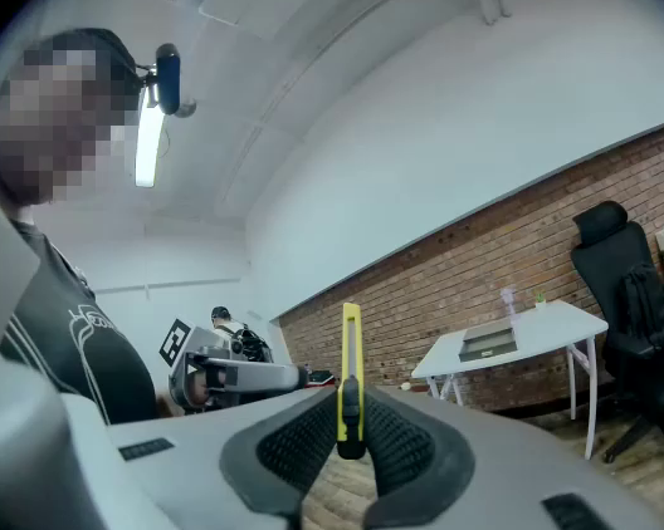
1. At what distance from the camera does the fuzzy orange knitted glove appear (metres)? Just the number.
not in view
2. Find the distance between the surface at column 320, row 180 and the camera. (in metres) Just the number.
1.76
